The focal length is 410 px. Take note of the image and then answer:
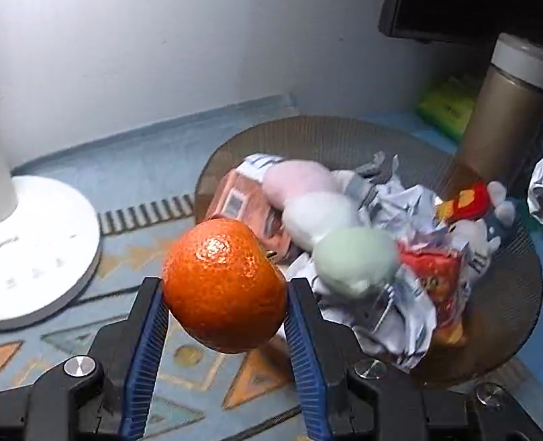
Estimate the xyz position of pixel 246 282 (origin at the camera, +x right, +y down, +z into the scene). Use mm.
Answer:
(-6, 15, 102)

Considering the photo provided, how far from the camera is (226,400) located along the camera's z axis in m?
0.24

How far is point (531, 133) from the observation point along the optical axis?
31.4 centimetres

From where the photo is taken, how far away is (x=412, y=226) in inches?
10.36

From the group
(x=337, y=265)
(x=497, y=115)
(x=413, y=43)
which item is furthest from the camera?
(x=413, y=43)

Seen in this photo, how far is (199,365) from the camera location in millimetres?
251

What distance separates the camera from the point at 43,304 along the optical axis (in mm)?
238

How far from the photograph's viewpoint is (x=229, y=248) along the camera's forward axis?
105 mm

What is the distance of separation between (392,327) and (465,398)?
152 millimetres

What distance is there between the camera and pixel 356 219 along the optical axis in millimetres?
231

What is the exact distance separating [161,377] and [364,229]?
0.15 metres

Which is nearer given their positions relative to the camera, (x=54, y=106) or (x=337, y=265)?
(x=337, y=265)

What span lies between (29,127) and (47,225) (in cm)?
10.6

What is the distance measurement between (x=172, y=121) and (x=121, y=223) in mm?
131

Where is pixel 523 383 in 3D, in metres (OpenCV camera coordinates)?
(0.205, 0.134, 0.268)

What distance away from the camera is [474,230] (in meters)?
0.30

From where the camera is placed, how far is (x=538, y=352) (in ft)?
0.96

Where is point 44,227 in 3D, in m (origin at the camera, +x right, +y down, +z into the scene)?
(-0.176, 0.008, 0.287)

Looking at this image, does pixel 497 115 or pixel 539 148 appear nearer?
pixel 497 115

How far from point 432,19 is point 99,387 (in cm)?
40.6

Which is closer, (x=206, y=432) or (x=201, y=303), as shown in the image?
(x=201, y=303)

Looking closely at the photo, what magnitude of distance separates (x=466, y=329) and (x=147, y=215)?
275 millimetres

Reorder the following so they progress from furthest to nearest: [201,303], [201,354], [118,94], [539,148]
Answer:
1. [539,148]
2. [118,94]
3. [201,354]
4. [201,303]
